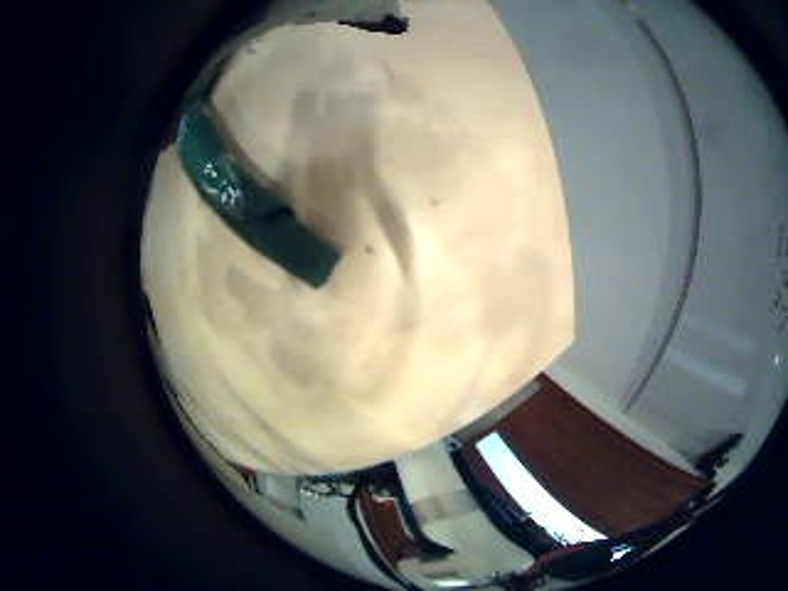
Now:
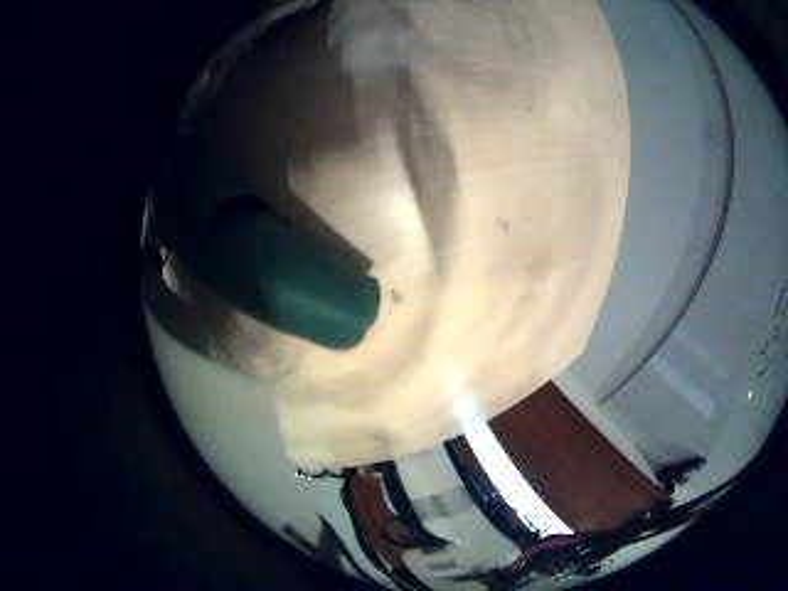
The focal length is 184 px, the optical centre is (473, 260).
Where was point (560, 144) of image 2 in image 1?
[468, 151]
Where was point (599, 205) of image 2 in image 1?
[523, 189]
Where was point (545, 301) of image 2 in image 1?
[493, 269]
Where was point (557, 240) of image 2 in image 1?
[485, 216]
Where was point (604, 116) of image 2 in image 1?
[510, 124]
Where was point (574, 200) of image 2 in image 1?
[493, 187]
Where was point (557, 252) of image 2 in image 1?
[489, 225]
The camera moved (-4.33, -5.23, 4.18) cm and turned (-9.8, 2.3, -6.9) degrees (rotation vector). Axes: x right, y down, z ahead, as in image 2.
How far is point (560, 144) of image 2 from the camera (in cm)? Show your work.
Match in image 1: (468, 151)
Lens distortion: too large to triangulate
Estimated depth: about 8.3 cm
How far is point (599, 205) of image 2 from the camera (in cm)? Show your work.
Match in image 1: (523, 189)
Lens distortion: too large to triangulate
Estimated depth: about 12.2 cm
